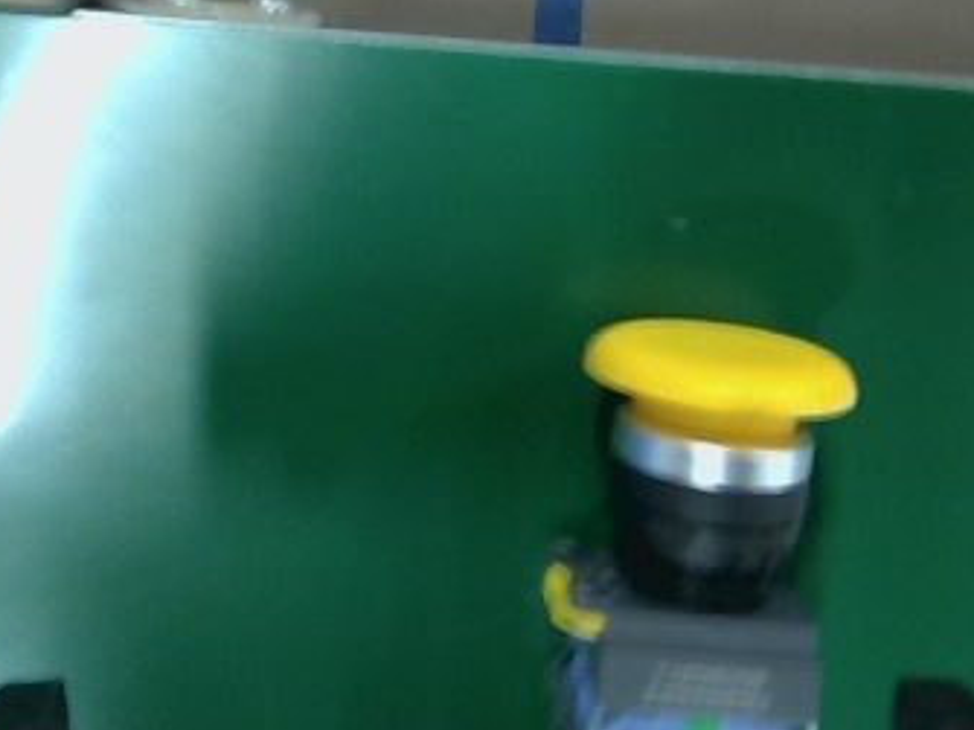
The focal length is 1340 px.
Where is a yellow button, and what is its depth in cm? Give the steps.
Location: (739, 385)
Opposite edges: (584, 362), (854, 402)
Apparent span = √((854 - 584)² + (402 - 362)²) = 273 px
Actual span ≈ 4.5 cm
Distance = focal length × actual span / apparent span = 1340 × 4.5 / 273 = 22.1 cm
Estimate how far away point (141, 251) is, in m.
0.233
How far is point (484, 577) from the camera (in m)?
0.239
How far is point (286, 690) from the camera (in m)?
0.240
